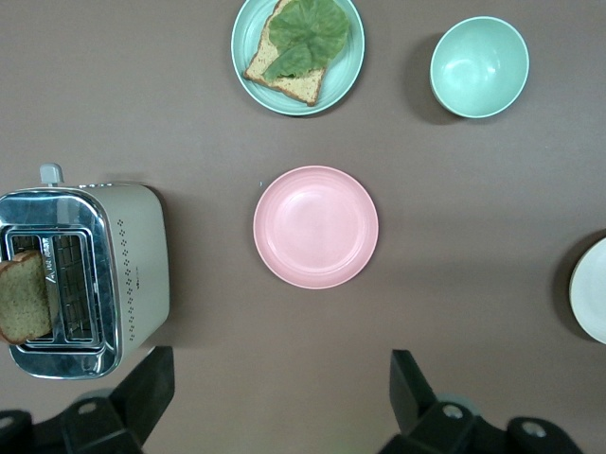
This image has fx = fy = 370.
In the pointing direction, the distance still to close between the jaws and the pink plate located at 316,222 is 0.45 meters.
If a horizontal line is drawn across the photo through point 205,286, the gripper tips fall below it.
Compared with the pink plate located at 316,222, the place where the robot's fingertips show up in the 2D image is lower.
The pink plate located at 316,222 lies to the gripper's right.
